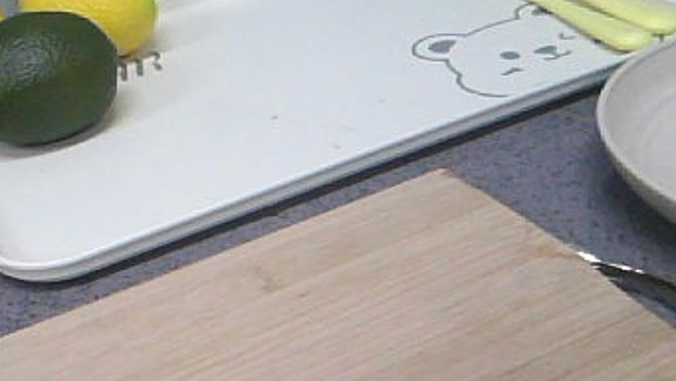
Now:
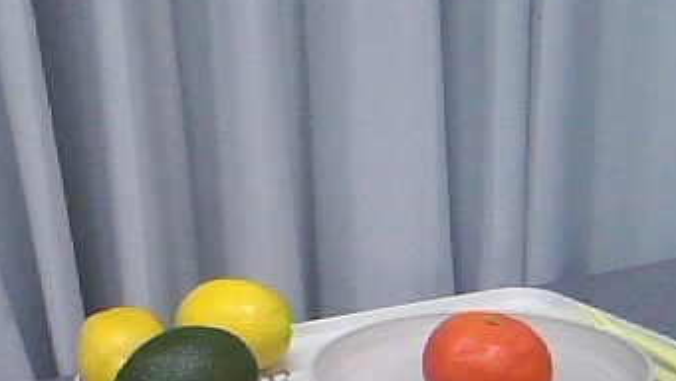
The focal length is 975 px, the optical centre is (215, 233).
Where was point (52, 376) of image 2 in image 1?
out of view
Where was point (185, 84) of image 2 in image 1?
out of view
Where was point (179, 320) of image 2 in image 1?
[21, 4]
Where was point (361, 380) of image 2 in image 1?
[240, 54]
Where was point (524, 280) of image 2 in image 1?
out of view
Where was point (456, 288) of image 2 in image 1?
out of view
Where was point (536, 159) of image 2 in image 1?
out of view
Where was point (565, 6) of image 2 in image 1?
out of view
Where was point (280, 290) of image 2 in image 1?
out of view
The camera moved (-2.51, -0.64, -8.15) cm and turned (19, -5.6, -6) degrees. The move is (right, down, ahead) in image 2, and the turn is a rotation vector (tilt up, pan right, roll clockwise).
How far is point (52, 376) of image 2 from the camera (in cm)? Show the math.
In image 1: out of view, so can't triangulate
Depth ~ 69.9 cm
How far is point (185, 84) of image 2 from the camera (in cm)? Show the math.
In image 1: out of view, so can't triangulate
Depth ~ 73.1 cm
